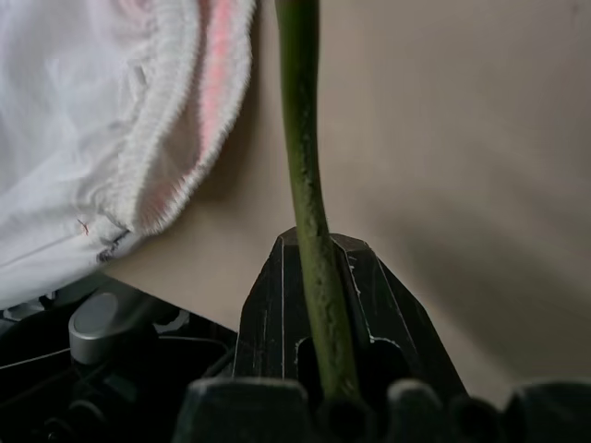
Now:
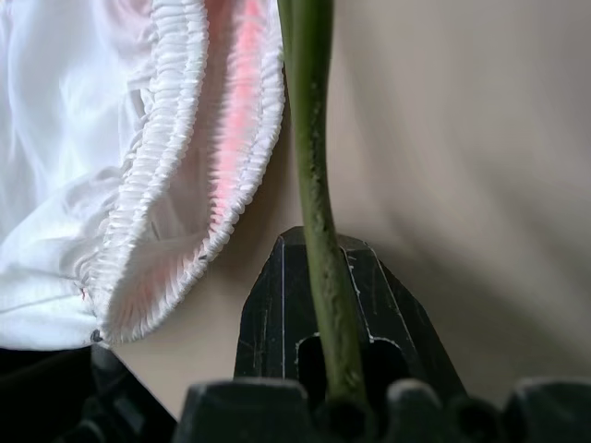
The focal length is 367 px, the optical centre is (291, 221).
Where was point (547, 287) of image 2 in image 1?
[421, 142]
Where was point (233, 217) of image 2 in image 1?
[221, 136]
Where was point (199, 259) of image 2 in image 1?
[200, 167]
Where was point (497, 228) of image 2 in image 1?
[390, 114]
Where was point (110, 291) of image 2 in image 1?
[135, 196]
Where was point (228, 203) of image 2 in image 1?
[217, 127]
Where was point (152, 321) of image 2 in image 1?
[167, 219]
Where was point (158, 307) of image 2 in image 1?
[171, 207]
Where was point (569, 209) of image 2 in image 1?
[425, 93]
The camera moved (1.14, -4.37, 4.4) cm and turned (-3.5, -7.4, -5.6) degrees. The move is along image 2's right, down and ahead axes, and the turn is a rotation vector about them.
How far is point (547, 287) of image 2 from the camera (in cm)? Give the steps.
Same point in image 1: (421, 142)
Lens distortion: small
With the camera's turn undone = (421, 142) rotated by (3.5, 7.4, 5.6) degrees = (489, 129)
Parallax in y = 129 − 287 = -158 px
Pixels from centre = 129 − 221 = -92 px
Depth = (focal length × move down − pixels from centre × move ahead) / parallax = (367 × (-4.37) − (-92) × 4.4) / (-158) = (-1603.79 − (-404.8)) / (-158) = -1198.99 / (-158) = 7.6 cm
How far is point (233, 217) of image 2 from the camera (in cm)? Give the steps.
Same point in image 1: (221, 136)
Lens distortion: small
With the camera's turn undone = (221, 136) rotated by (3.5, 7.4, 5.6) degrees = (278, 109)
Parallax in y = 109 − 217 = -108 px
Pixels from centre = 109 − 221 = -112 px
Depth = (focal length × move down − pixels from centre × move ahead) / parallax = (367 × (-4.37) − (-112) × 4.4) / (-108) = (-1603.79 − (-492.8)) / (-108) = -1110.99 / (-108) = 10.3 cm
